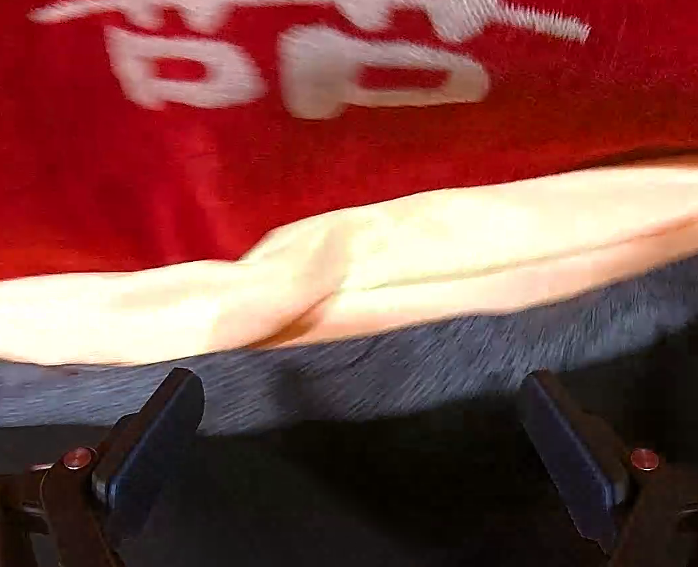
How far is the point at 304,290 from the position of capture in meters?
0.19

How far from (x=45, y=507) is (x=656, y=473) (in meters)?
0.12

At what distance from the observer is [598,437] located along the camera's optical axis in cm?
7.6

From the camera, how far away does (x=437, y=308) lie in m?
0.19

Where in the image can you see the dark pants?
(357,522)

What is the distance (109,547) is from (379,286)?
0.507 ft

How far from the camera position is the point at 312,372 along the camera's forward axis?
0.19 metres

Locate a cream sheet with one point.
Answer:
[423,255]

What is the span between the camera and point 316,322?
0.19 m

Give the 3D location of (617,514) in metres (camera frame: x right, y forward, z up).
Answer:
(0.051, 0.058, -0.046)

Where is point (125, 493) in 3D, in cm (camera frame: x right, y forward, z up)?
(-4.8, 7.1, -4.7)

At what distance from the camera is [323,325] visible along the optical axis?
19.3cm

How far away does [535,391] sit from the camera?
0.10m

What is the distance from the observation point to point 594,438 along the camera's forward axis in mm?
76
